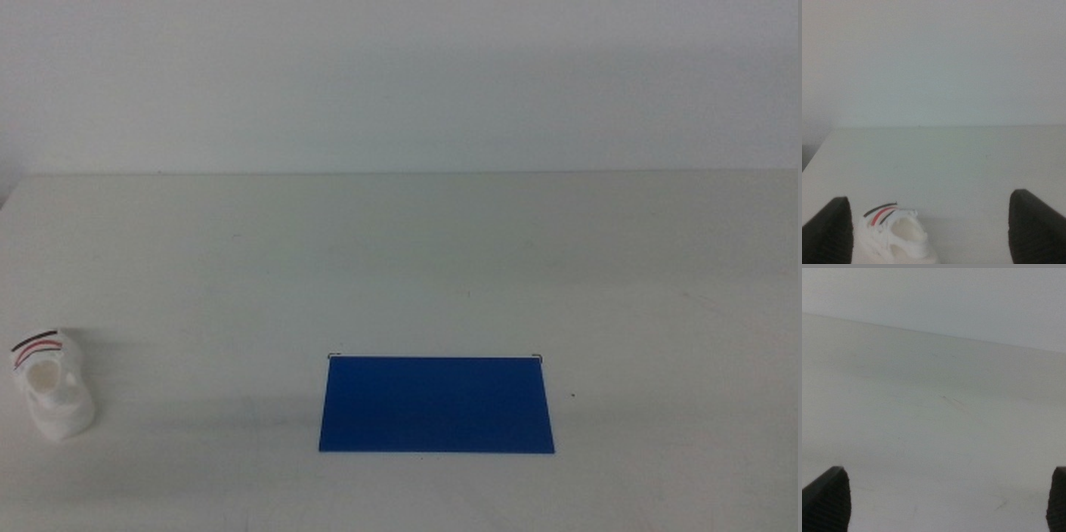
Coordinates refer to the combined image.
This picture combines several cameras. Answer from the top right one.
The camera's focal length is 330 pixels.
How much depth separates the shoe at 896,236 from point 1046,61? Round it.
=> Around 31 cm.
How much depth separates point 1057,190 from point 882,133? Round it.
=> Around 20 cm.
How much depth separates point 973,211 from point 926,74? Round it.
=> Around 20 cm.
